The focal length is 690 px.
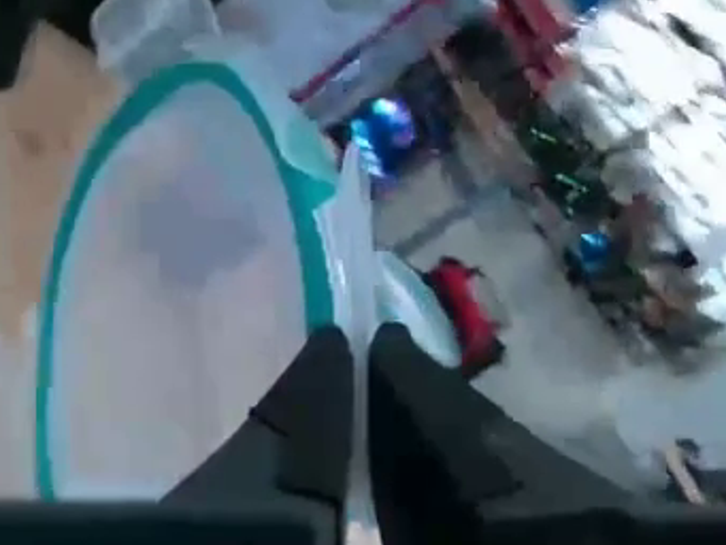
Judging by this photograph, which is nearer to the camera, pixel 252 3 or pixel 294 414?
pixel 294 414

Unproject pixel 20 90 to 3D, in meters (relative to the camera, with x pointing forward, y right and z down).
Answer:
(0.428, -0.227, -0.120)

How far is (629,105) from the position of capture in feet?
11.01

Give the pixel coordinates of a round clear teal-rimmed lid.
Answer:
(182, 265)

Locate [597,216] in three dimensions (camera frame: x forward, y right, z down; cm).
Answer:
(347.8, 112.6, -27.9)

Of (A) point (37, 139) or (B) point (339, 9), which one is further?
(B) point (339, 9)

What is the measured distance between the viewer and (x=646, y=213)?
11.219 feet

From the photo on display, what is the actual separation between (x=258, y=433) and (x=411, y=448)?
0.056ft

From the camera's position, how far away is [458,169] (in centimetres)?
359.7

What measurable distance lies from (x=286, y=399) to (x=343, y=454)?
12 millimetres

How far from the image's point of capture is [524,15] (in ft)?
10.87

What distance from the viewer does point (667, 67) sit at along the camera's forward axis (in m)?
3.28

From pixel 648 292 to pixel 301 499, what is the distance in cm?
368.0

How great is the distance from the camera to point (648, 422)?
3.33 m

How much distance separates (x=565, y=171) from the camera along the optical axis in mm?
3468

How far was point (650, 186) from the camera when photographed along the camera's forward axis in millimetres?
3399

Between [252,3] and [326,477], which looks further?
[252,3]

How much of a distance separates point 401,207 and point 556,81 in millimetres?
980
